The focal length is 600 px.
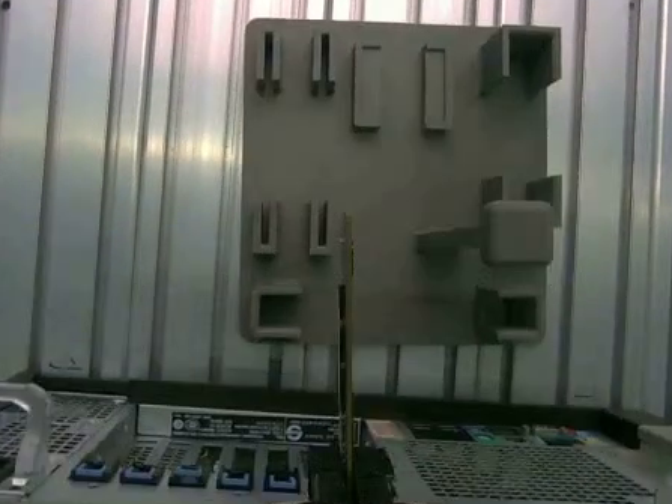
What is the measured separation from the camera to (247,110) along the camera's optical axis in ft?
1.290

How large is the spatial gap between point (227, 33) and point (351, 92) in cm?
9.4

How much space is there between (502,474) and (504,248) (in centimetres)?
11.6

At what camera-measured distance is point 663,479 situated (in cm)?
30.9

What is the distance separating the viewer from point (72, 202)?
38.7 cm

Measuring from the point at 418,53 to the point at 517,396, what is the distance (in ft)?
0.798

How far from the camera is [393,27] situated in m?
0.403

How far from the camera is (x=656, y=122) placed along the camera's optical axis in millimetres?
430

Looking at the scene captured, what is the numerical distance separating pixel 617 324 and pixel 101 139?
376 mm

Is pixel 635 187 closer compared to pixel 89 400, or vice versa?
pixel 89 400

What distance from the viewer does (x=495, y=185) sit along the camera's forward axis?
38.3cm

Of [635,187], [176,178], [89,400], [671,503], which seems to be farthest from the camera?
[635,187]

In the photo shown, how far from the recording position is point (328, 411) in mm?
388

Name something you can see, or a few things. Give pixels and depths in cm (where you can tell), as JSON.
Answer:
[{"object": "ram", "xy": [345, 327]}, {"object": "tray", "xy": [402, 100], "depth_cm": 40.2}]

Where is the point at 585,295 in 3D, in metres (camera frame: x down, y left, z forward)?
(0.030, -0.173, 0.421)

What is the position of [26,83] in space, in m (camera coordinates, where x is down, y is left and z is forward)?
(-0.113, 0.207, 0.386)

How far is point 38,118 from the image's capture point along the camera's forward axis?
0.386 metres

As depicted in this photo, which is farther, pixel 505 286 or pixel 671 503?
pixel 505 286
